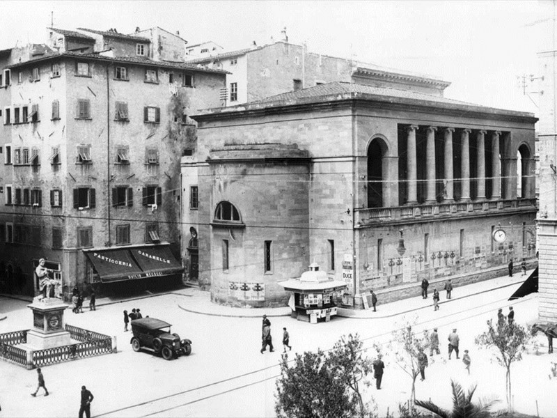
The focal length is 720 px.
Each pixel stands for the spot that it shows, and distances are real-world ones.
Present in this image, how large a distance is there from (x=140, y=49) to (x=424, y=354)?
3725cm

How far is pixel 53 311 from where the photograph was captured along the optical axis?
31.8 m

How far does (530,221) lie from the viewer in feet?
188

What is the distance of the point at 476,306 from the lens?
1635 inches

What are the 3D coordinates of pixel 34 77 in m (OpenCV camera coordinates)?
(-16.24, -8.74, 47.84)

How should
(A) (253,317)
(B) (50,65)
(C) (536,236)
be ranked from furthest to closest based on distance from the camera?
(C) (536,236) > (B) (50,65) > (A) (253,317)

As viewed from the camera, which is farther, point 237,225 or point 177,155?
point 177,155

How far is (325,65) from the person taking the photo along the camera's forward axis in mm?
66375

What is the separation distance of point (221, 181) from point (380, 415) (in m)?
22.5

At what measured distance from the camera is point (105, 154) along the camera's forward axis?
4731cm

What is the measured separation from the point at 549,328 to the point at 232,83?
36.5m

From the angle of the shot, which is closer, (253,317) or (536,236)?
(253,317)

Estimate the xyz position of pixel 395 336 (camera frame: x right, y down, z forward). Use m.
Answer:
(4.02, 4.35, 24.62)

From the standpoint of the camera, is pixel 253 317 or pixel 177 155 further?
pixel 177 155

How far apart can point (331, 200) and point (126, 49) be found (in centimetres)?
2007

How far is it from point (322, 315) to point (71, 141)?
1993cm

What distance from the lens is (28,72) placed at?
48469 mm

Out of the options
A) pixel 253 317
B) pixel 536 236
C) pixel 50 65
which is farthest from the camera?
pixel 536 236

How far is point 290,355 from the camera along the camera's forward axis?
31.4 meters

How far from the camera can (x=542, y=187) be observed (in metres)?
33.0

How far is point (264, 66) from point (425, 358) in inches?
1613

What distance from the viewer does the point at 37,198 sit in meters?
47.8

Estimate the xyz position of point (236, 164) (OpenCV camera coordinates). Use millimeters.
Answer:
(-2445, -2606, 41719)
